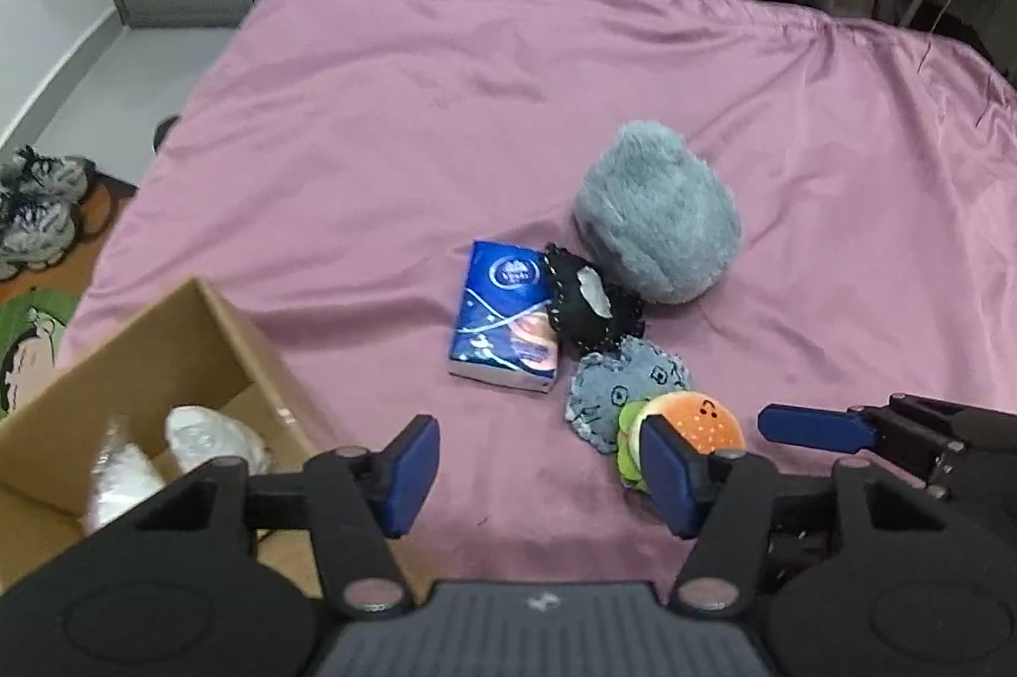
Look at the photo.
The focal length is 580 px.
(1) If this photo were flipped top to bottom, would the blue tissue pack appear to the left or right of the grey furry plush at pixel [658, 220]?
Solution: left
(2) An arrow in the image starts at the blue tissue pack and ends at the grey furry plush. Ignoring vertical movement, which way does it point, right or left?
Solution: right
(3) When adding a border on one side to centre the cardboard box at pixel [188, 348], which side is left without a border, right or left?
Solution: right
